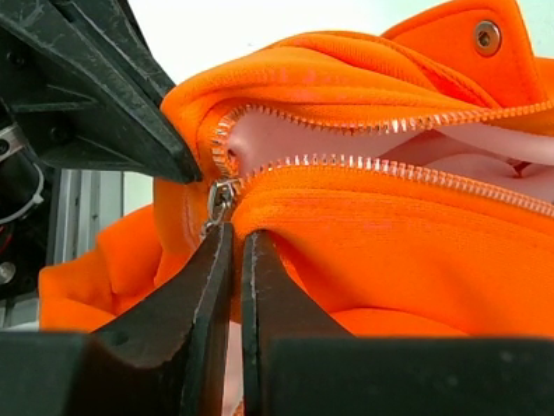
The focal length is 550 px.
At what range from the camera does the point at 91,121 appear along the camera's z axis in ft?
0.601

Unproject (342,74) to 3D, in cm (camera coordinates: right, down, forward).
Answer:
(1.9, -3.9, 15.8)

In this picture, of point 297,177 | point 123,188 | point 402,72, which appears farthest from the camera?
point 123,188

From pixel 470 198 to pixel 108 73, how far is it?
4.32 inches

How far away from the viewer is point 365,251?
0.149m

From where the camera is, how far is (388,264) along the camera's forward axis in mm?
152

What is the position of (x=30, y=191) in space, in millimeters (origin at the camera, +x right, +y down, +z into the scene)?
(-206, -14, 450)

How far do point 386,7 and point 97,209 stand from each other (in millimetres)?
337

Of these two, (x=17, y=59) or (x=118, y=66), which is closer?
(x=118, y=66)

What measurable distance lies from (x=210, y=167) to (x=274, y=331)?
0.283 ft

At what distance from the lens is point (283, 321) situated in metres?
0.085

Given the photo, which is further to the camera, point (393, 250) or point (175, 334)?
point (393, 250)

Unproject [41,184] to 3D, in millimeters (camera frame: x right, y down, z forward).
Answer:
(-203, -21, 465)

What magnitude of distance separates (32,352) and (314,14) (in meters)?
0.561

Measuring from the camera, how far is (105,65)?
0.159 m

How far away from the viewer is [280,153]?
16.3 centimetres

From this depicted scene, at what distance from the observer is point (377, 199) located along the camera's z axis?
0.478 feet

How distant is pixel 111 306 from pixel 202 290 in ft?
0.918

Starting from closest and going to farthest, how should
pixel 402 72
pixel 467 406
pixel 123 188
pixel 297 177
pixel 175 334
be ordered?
pixel 467 406
pixel 175 334
pixel 297 177
pixel 402 72
pixel 123 188

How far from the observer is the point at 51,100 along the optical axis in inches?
7.23

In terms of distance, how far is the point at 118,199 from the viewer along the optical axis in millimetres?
471

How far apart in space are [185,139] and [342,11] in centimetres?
43.7
